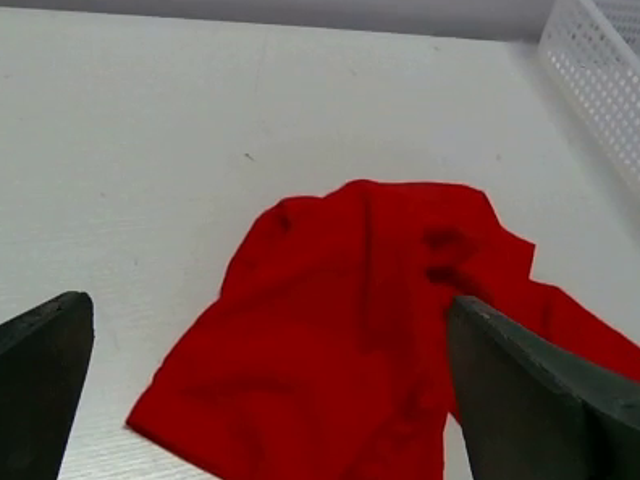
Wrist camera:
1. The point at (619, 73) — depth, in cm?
About 65.5 cm.
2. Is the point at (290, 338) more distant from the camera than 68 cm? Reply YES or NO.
NO.
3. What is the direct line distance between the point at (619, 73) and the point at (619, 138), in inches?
About 2.6 in.
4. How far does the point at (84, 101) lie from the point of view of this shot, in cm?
About 48.8 cm.
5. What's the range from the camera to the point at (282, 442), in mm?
About 386 mm.
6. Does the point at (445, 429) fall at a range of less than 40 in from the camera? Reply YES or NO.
YES.
